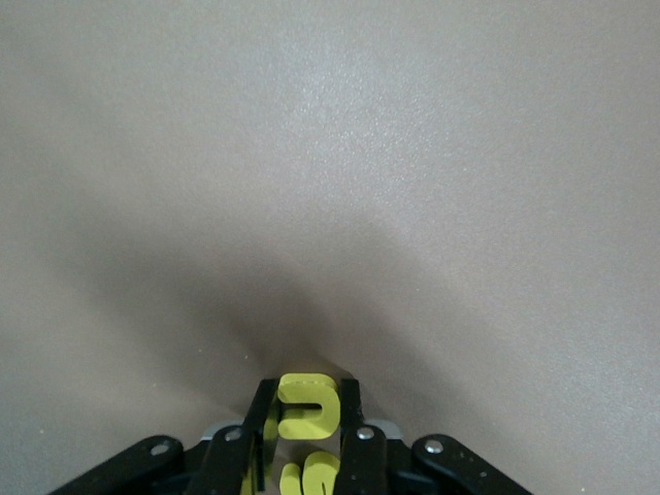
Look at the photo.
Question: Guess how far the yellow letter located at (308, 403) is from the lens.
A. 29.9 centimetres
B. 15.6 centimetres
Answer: B

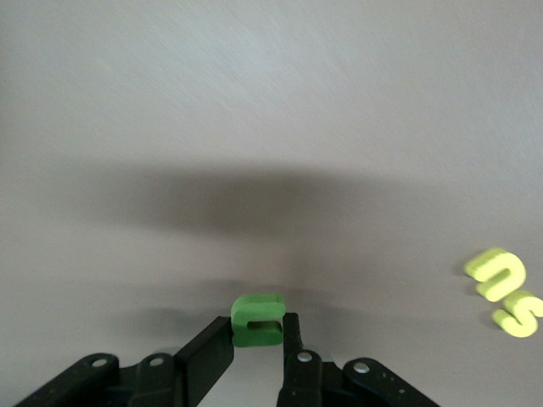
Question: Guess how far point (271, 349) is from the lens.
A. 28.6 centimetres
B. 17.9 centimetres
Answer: B

